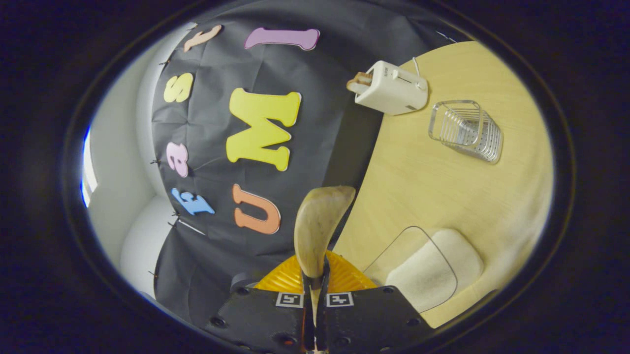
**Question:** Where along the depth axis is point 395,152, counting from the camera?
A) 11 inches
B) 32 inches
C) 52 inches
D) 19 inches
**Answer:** D

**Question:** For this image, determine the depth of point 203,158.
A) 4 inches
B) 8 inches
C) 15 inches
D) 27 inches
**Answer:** D

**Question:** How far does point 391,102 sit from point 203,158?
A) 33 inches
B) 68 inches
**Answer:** A

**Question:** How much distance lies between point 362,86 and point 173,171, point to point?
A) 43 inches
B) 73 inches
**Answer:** A

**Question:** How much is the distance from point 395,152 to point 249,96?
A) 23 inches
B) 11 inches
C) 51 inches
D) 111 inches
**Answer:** A

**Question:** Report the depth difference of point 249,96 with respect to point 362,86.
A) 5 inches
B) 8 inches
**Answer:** A

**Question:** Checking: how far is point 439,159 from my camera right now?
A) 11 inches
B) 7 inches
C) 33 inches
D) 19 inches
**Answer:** A

